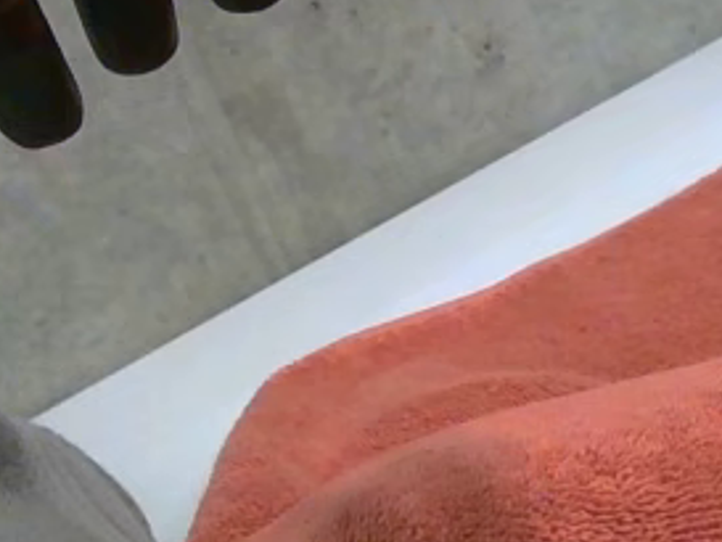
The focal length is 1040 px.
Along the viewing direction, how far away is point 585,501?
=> Around 21.1 centimeters.
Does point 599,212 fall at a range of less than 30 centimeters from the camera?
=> No.
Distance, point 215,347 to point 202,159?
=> Looks like 13.4 centimeters.
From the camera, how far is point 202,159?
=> About 69.5 centimeters from the camera.
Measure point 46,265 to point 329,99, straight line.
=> About 21.7 centimeters.
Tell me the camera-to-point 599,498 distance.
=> Close to 21.2 centimeters.
